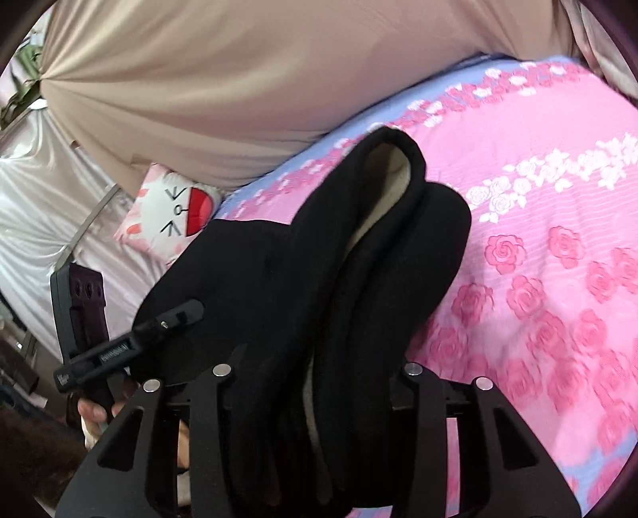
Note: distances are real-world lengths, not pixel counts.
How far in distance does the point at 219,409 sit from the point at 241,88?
0.545 meters

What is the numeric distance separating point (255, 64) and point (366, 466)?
55.2 centimetres

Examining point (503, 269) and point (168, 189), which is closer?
point (503, 269)

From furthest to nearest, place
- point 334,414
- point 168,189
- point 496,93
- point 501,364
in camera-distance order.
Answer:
point 168,189, point 496,93, point 501,364, point 334,414

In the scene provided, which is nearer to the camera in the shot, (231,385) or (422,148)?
(231,385)

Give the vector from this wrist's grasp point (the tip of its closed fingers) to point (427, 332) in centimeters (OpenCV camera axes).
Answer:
(7.2, 1.3, 1.6)

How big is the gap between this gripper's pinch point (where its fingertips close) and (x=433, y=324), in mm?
78

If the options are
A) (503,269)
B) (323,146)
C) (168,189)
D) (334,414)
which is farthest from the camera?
(168,189)

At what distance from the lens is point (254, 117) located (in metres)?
0.481

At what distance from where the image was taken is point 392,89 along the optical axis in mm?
403

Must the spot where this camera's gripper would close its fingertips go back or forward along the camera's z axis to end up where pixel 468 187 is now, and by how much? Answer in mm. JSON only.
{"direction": "forward", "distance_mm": 53}

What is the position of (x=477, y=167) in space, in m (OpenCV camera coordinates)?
(0.154, -0.087, 0.187)

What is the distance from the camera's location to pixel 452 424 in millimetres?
95

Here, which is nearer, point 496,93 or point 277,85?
point 496,93

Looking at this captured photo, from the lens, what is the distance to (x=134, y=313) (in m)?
0.771

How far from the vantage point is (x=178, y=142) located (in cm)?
60.6

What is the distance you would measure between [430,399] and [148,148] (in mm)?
971

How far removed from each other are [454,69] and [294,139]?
0.425m

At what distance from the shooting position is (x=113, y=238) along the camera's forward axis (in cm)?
73.2

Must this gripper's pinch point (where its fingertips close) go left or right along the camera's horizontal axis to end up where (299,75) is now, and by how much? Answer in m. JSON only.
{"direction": "left", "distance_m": 0.034}

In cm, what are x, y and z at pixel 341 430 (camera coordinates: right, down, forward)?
(0.8, 5.5, 6.5)

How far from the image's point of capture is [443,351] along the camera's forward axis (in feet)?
0.425

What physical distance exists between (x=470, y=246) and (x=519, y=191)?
0.068 meters

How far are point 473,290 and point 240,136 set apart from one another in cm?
62.7

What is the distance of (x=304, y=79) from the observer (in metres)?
0.381

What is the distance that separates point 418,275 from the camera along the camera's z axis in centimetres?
10.1

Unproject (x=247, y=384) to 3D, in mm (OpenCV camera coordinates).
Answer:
(-23, 42, 72)
